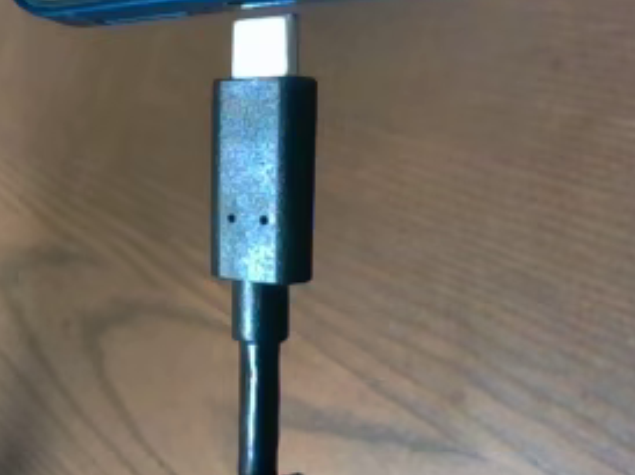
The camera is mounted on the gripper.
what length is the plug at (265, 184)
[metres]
My estimate is 0.03 metres.

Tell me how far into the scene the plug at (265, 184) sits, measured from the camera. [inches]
Around 3 inches.

